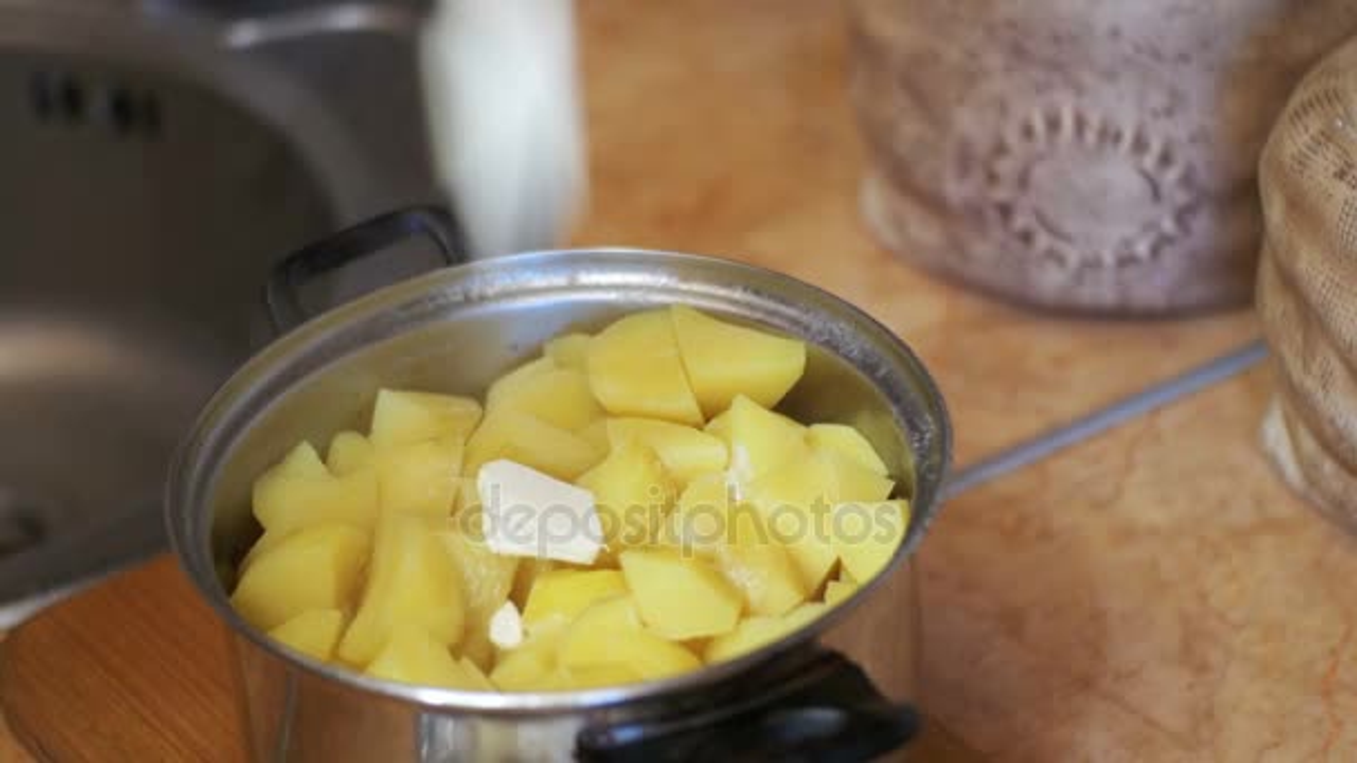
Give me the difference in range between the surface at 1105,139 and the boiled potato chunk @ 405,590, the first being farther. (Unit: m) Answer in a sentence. The difference in camera distance, the surface at 1105,139 minus the boiled potato chunk @ 405,590, is 0.202m.
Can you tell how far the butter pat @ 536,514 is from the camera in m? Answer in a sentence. The distance from the camera to the butter pat @ 536,514 is 0.692m.
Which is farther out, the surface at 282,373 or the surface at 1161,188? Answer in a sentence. Of the surface at 282,373 and the surface at 1161,188, the more remote from the camera is the surface at 1161,188.
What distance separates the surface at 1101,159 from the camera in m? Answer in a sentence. The surface at 1101,159 sits 0.882m from the camera.
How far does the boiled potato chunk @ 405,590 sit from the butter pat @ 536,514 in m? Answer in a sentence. Between the butter pat @ 536,514 and the boiled potato chunk @ 405,590, the distance is 0.043m.
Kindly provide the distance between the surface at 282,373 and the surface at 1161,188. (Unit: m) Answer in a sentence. Between the surface at 282,373 and the surface at 1161,188, the distance is 0.323m.
